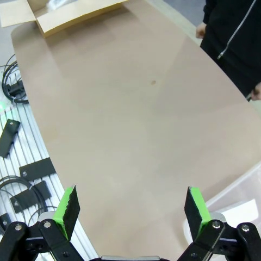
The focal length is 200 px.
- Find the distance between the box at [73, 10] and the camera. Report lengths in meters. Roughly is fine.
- 0.53 meters from the camera.
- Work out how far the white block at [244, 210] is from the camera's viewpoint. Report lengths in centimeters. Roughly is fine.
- Estimated at 34 centimeters.
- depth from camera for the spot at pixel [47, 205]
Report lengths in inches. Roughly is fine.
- 17 inches or so.
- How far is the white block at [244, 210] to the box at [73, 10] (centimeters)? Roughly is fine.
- I get 71 centimeters.
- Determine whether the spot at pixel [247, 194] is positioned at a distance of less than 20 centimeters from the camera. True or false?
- false
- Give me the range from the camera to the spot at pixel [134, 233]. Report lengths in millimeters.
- About 356 millimeters from the camera.
